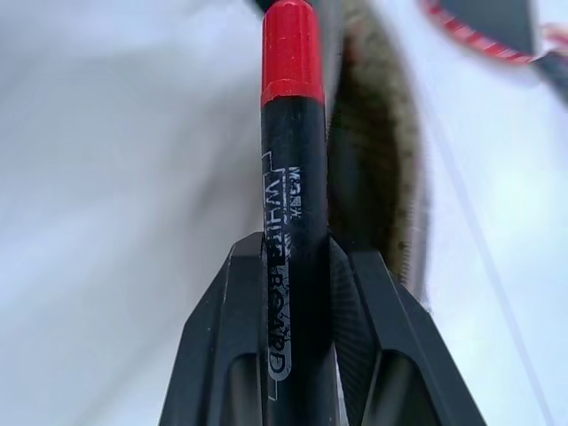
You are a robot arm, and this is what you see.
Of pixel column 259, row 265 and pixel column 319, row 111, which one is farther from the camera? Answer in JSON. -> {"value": "pixel column 319, row 111"}
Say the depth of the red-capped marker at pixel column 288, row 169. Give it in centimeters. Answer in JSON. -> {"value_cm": 9.4}
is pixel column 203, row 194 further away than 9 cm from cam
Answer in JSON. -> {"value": true}
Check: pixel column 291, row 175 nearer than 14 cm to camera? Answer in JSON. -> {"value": true}
